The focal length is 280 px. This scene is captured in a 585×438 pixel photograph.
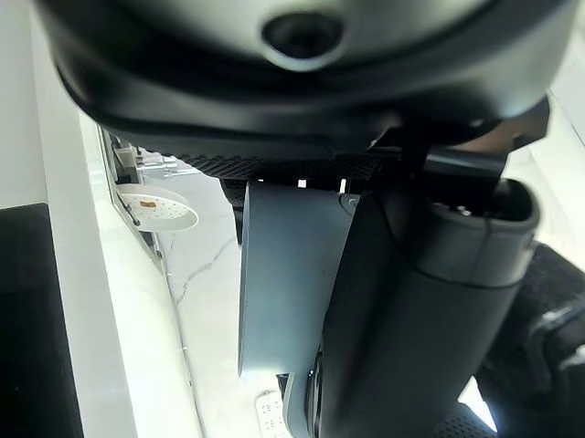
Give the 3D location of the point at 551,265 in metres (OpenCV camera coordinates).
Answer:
(0.065, 0.009, 0.074)

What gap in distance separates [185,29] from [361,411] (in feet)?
0.298

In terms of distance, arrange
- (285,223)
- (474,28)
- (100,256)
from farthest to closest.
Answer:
(100,256) → (285,223) → (474,28)

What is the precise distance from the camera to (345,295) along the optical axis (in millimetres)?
75

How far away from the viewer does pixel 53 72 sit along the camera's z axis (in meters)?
0.320

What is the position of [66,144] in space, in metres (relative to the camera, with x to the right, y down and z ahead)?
(-0.263, -0.094, 0.303)

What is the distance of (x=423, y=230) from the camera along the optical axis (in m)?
0.053

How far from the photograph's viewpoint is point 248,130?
0.052 m

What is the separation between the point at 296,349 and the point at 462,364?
0.052m

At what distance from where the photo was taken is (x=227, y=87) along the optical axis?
0.046 metres

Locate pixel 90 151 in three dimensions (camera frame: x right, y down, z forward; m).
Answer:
(-0.243, -0.090, 0.313)

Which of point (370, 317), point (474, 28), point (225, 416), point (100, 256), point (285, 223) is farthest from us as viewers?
point (225, 416)

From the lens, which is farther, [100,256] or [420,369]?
[100,256]

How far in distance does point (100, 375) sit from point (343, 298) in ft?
0.935

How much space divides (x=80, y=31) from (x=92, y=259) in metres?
0.304

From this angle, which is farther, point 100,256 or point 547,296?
point 100,256

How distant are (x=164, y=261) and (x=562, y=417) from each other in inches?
33.65

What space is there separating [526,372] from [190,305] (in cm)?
80.8

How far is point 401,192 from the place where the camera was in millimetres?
56

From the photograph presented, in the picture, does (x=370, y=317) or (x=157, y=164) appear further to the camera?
(x=157, y=164)

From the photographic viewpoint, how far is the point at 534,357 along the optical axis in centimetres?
7.3

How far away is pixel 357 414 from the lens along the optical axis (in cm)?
7.6

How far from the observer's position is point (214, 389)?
72.0 centimetres
